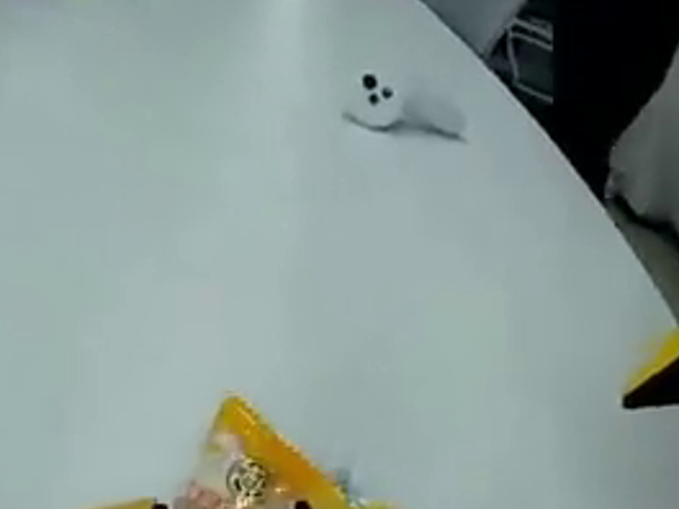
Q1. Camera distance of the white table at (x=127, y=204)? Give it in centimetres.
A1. Close to 35.2 centimetres.

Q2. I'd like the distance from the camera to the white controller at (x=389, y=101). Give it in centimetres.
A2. The white controller at (x=389, y=101) sits about 53.8 centimetres away.

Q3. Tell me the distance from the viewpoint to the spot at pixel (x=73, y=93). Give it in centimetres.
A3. 48.5 centimetres from the camera.

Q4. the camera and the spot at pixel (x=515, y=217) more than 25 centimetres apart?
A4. Yes.

